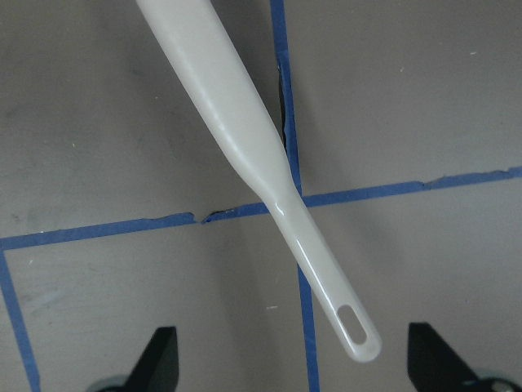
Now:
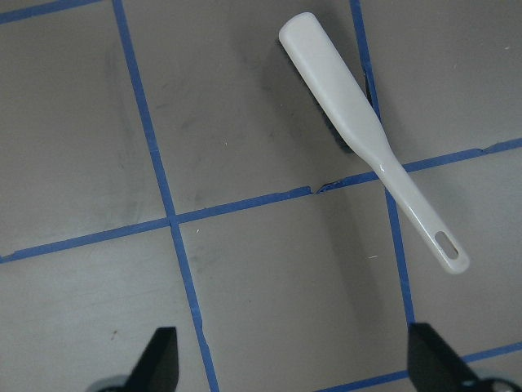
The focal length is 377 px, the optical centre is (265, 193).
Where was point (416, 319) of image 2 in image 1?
[320, 386]
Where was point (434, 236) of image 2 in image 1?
[337, 311]
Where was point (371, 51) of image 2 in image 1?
[290, 35]
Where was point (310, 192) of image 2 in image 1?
[193, 220]
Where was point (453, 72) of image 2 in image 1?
[398, 77]
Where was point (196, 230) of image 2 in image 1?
[30, 261]
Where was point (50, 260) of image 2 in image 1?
out of view
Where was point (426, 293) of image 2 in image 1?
[335, 354]
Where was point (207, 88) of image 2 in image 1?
[46, 62]
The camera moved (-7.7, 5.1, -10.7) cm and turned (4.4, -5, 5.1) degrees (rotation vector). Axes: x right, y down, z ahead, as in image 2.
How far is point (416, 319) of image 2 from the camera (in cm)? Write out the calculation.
Match in image 1: (320, 386)
Lens distortion: small
Corrected for the turn = (320, 386) rotated by (-4.4, 5, -5.1) degrees = (377, 421)
Parallax in y = 421 - 319 = 102 px
Pixels from centre = 421 - 193 = 228 px
Depth = (focal length * move down - pixels from centre * move ahead) / parallax = (377 * 5.1 - 228 * (-10.7)) / 102 = (1922.7 - (-2439.6)) / 102 = 4362.3 / 102 = 42.8 cm
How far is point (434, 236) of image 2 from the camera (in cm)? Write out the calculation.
Match in image 1: (337, 311)
Lens distortion: small
Corrected for the turn = (337, 311) rotated by (-4.4, 5, -5.1) degrees = (386, 338)
Parallax in y = 338 - 236 = 102 px
Pixels from centre = 338 - 193 = 145 px
Depth = (focal length * move down - pixels from centre * move ahead) / parallax = (377 * 5.1 - 145 * (-10.7)) / 102 = (1922.7 - (-1551.5)) / 102 = 3474.2 / 102 = 34.1 cm
